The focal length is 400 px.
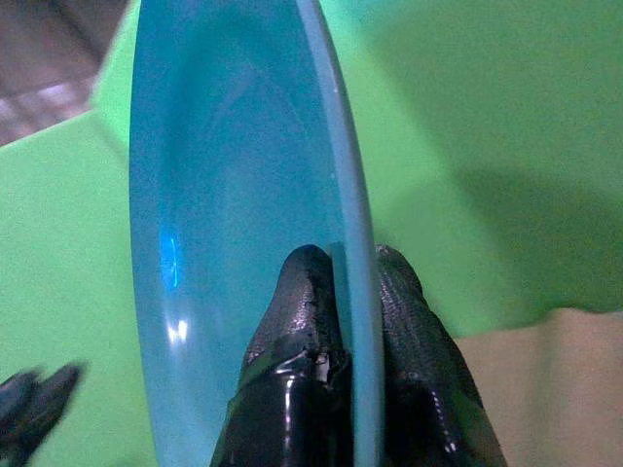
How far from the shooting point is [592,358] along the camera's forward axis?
0.301 metres

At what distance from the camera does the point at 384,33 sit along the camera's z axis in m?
0.282

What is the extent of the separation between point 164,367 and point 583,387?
29.0 cm

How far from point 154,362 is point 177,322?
0.025m

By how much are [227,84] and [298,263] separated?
0.268ft

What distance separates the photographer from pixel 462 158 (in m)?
0.298

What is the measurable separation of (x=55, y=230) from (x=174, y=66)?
464mm

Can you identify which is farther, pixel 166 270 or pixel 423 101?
pixel 423 101

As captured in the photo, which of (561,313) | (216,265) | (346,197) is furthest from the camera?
(561,313)

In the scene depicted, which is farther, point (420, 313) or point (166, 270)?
point (166, 270)

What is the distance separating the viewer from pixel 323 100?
0.061 metres

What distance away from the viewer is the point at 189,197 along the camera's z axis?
18.8 centimetres

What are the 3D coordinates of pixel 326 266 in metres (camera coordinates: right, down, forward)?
(0.003, 0.008, 0.083)

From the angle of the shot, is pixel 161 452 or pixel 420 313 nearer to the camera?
pixel 420 313

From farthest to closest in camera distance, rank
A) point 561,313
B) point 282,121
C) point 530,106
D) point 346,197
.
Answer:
point 561,313, point 530,106, point 282,121, point 346,197

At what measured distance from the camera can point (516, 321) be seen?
345 millimetres

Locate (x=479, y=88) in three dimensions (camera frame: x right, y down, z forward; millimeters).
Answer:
(115, -96, 269)

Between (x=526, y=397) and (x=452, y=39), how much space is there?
274mm

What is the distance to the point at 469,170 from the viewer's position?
300 millimetres

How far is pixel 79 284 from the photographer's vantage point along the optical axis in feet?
1.669

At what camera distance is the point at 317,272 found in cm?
7.9

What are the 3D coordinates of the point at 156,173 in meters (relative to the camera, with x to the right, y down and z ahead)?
(-0.078, -0.028, 0.196)
